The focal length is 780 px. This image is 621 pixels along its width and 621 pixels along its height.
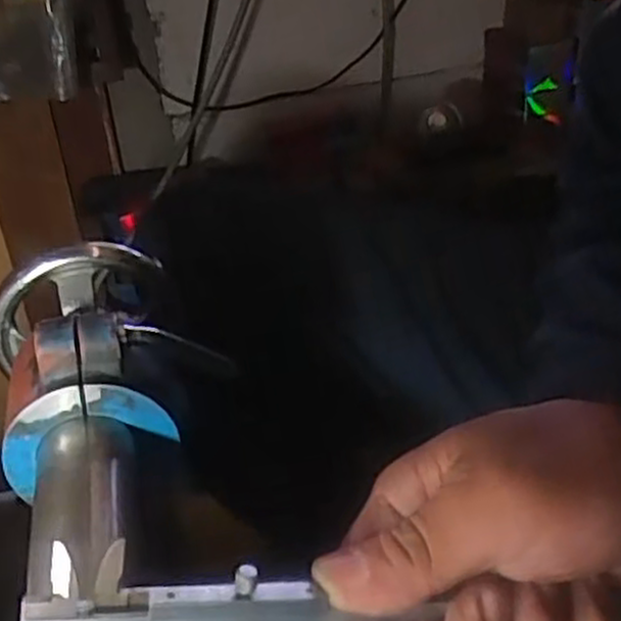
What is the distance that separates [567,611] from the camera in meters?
0.25

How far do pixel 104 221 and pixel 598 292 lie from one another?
2.737ft

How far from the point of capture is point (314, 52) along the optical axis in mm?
1067

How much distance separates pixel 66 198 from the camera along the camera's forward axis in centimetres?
105.9

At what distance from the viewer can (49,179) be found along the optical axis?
1018 millimetres

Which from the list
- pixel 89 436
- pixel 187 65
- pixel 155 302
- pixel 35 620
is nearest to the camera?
pixel 35 620

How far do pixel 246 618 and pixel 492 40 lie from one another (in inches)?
40.06

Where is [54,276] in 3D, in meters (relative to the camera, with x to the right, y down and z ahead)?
(-0.139, -0.019, 0.416)

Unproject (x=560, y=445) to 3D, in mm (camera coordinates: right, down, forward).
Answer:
(78, 42, 258)

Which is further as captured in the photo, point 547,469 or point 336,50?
point 336,50

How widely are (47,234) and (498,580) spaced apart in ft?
3.15

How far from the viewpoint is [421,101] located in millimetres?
1136

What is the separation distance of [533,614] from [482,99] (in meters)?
1.00

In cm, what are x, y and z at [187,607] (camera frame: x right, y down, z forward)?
(-3.6, 8.6, 23.0)

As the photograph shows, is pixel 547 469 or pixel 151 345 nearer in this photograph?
pixel 547 469

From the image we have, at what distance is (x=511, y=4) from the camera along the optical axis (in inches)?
41.43

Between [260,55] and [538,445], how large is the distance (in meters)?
0.89

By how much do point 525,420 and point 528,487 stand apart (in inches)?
1.35

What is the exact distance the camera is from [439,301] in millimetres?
565

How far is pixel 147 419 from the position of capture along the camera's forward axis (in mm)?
357

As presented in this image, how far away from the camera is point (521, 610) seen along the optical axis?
0.25m

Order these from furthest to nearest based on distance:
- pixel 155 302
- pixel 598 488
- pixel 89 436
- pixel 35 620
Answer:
pixel 155 302 > pixel 89 436 > pixel 598 488 > pixel 35 620

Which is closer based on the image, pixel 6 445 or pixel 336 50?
pixel 6 445
